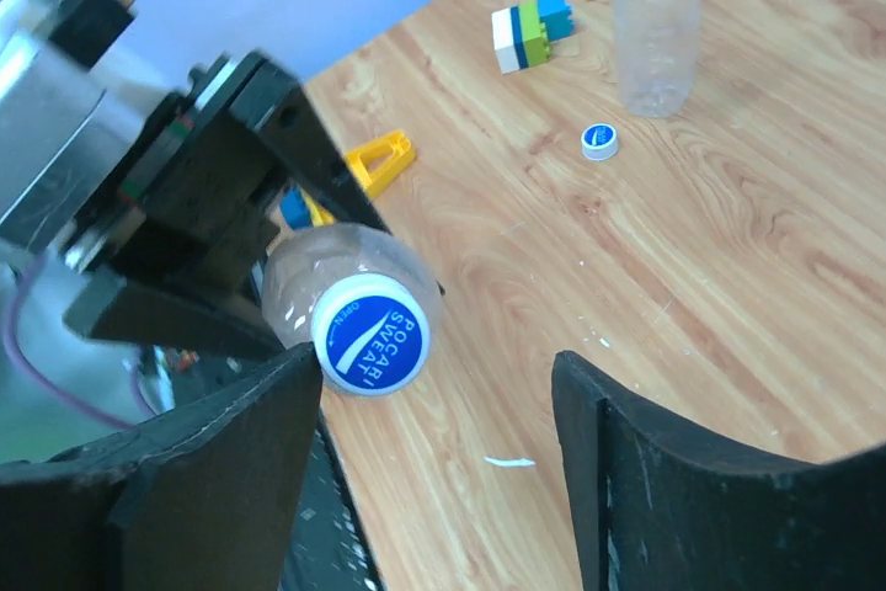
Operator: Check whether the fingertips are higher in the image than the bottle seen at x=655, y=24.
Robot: No
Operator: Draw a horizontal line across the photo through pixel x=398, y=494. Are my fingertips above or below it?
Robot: Above
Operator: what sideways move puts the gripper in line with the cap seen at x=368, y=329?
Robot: Left by 1.6 centimeters
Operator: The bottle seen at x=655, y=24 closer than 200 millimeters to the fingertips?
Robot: No
